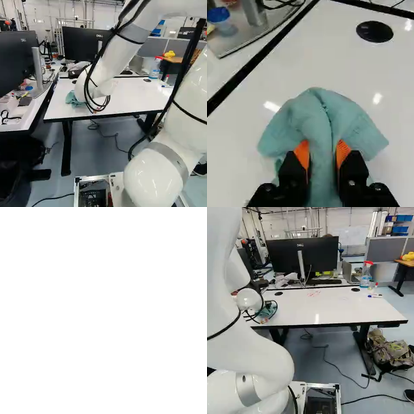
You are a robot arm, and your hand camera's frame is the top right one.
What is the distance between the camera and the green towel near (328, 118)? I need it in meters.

The green towel near (328, 118) lies at roughly 0.163 m from the camera.

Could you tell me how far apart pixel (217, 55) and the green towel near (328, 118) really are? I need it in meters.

In the real scene, pixel (217, 55) and the green towel near (328, 118) are separated by 0.309 m, point to point.

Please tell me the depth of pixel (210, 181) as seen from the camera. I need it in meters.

Pixel (210, 181) lies at roughly 0.199 m from the camera.

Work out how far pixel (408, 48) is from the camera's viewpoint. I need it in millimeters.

In camera coordinates, pixel (408, 48) has a depth of 357 mm.

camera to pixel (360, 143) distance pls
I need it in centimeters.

Looking through the camera, pixel (360, 143) is about 16.5 cm away.

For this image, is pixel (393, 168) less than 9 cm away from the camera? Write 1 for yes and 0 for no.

0

